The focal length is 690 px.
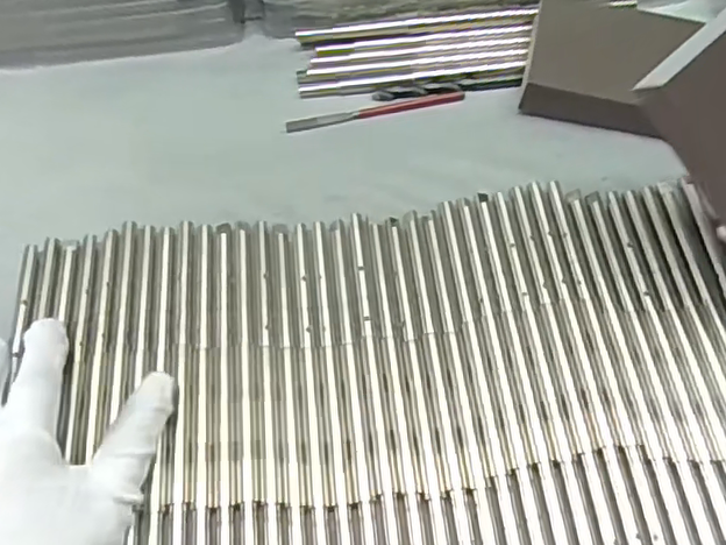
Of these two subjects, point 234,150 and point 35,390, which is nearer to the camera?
point 35,390

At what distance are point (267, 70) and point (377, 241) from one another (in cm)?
14.1

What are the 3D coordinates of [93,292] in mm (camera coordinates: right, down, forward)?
(-136, 10, 345)

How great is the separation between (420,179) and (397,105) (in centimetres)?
5.7

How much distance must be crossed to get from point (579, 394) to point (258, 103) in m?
0.244

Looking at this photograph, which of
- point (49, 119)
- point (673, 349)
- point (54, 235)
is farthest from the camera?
point (49, 119)

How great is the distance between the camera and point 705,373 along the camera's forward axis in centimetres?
31.7

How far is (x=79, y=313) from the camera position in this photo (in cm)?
33.9

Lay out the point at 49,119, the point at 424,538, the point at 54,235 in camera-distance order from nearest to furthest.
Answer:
the point at 424,538, the point at 54,235, the point at 49,119

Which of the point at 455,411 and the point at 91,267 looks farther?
the point at 91,267

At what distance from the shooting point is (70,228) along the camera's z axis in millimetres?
366

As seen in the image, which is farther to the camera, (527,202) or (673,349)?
(527,202)

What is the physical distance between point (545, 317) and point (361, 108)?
16.6cm

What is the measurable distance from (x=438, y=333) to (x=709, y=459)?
5.13 inches

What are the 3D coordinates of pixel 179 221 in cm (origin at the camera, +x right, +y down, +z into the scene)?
(-9.8, -2.7, 36.5)

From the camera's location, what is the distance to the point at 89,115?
412 mm

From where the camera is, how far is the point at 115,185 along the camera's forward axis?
0.382 metres

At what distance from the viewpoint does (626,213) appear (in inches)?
14.24

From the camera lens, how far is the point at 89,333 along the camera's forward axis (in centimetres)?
33.3

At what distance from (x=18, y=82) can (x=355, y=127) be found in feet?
0.709

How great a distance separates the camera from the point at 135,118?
0.409 metres

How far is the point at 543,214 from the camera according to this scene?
1.198 feet

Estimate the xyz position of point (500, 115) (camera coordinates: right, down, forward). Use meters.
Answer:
(0.081, -0.091, 0.401)
